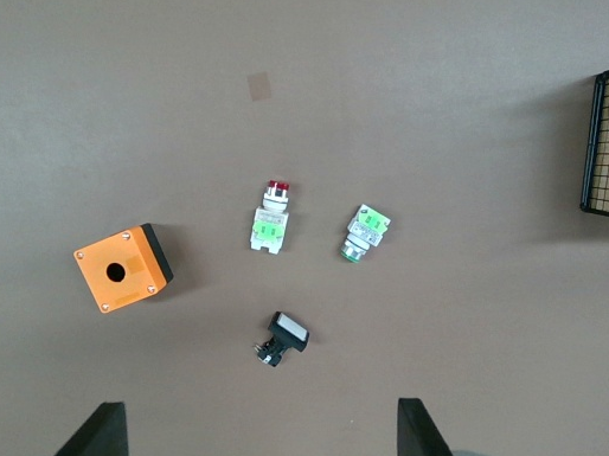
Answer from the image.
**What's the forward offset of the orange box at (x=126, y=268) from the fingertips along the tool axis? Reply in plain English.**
In the gripper's forward direction, the gap from the tips to the orange box measures 13.3 inches.

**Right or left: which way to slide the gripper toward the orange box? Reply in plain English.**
Relative to the end effector, the orange box falls on the left.

